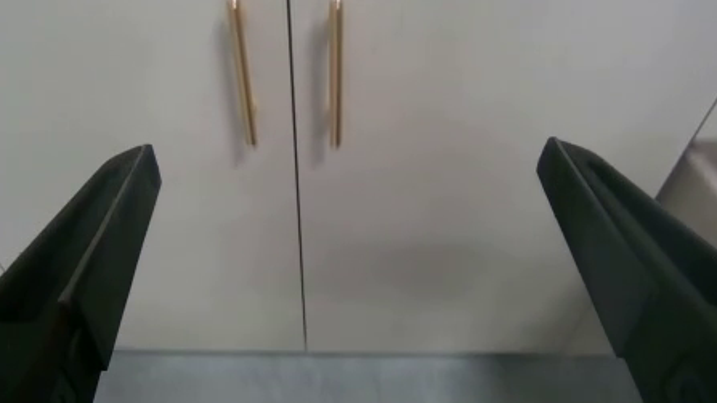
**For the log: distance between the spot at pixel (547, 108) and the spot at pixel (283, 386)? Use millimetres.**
600

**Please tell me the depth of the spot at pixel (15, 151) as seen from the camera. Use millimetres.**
470

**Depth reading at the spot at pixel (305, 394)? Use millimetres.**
833

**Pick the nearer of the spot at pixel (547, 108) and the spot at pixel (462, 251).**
spot at pixel (547, 108)

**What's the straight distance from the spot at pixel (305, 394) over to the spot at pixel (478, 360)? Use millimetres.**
292

